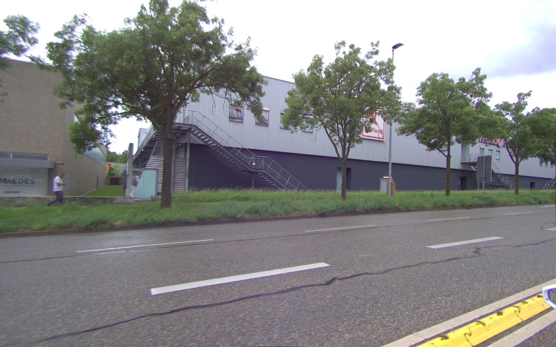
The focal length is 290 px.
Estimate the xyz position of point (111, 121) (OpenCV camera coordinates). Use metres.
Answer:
(-8.54, -2.65, 14.46)

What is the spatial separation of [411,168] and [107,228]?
37852mm

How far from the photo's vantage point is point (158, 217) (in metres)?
10.1

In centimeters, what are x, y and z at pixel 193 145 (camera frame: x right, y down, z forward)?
(-748, -248, 2450)

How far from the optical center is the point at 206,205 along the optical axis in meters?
12.7

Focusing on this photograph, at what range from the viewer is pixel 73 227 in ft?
29.5

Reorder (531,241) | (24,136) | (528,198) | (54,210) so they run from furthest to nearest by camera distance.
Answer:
(528,198), (24,136), (54,210), (531,241)

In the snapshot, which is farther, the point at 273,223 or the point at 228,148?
the point at 228,148

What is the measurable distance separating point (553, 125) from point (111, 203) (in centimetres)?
3168

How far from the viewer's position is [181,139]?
2560 centimetres

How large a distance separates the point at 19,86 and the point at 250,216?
71.1 feet

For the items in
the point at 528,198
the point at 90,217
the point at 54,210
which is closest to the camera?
the point at 90,217

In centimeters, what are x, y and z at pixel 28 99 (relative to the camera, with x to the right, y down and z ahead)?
(-1873, -547, 2126)

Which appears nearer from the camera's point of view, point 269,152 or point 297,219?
point 297,219

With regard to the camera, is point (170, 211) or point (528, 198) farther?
point (528, 198)

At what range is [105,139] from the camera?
14.0 m

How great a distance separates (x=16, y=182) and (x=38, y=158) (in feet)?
11.8

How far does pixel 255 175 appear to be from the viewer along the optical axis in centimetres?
2746

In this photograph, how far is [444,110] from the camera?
19432 mm

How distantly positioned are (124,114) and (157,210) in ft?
23.2

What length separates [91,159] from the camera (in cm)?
4661

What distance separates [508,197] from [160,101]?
960 inches

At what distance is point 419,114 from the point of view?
19608 mm
